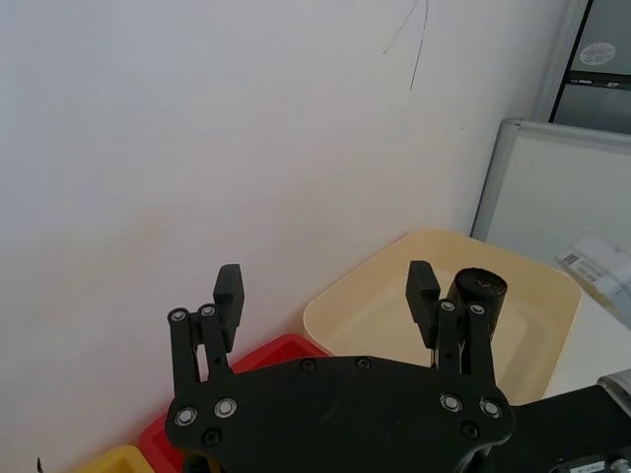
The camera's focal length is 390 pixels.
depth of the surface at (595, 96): 0.913 metres
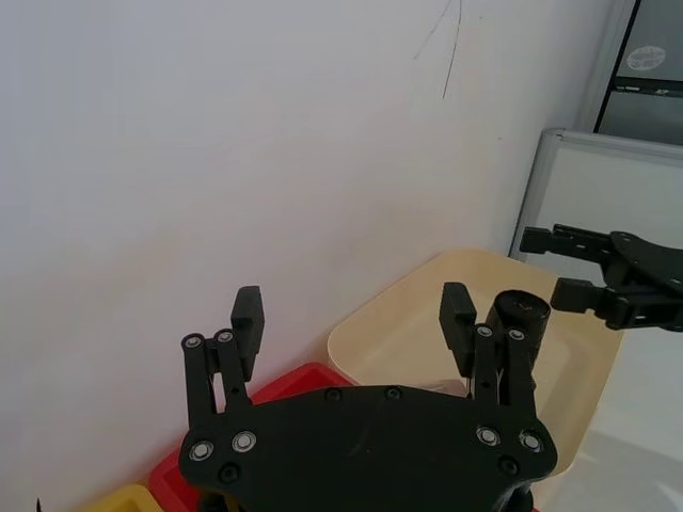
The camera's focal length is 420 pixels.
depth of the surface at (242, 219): 0.325 metres
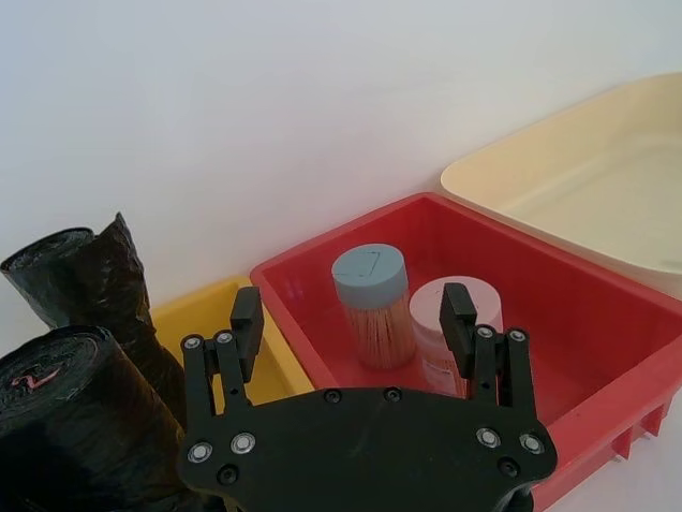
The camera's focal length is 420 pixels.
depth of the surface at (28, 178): 0.274 metres
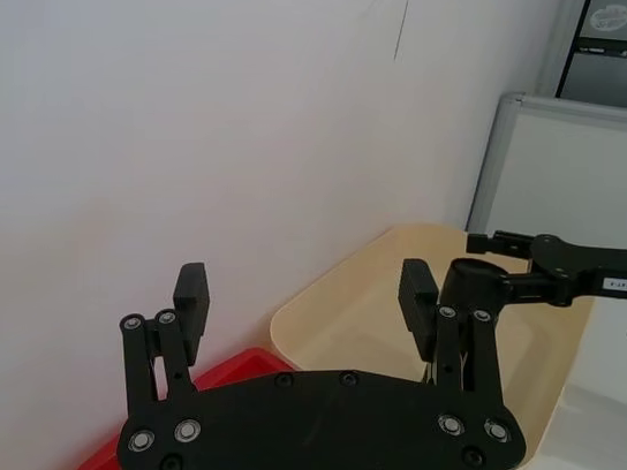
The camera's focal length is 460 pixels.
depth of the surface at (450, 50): 0.596 metres
